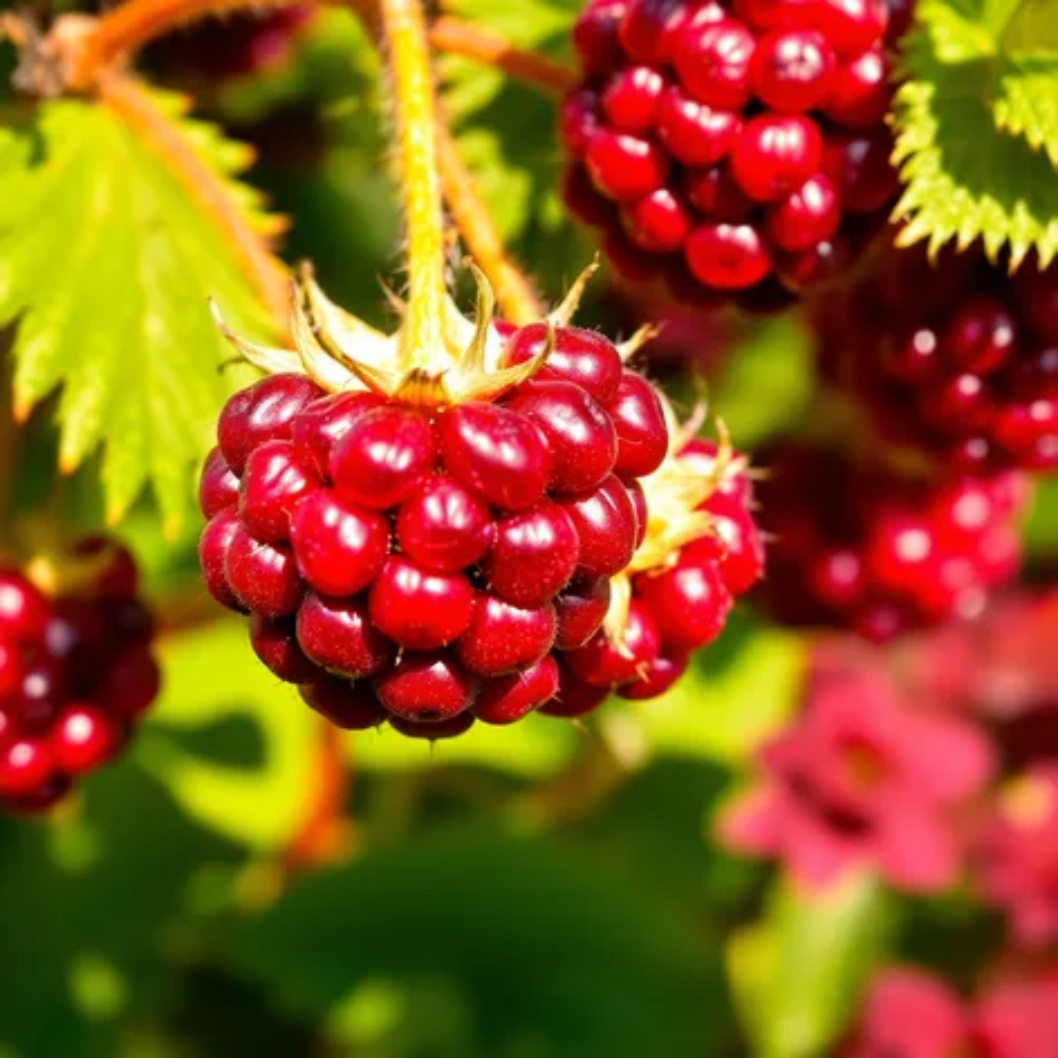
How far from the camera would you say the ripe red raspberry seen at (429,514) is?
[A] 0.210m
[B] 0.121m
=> [B]
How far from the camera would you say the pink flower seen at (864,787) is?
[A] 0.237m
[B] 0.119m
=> [A]
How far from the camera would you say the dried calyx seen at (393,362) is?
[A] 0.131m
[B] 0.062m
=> [A]
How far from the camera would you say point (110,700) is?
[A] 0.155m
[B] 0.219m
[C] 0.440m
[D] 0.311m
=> [A]
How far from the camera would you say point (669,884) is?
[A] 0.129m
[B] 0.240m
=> [B]
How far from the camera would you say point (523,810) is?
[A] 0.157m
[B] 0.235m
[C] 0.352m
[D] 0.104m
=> [B]
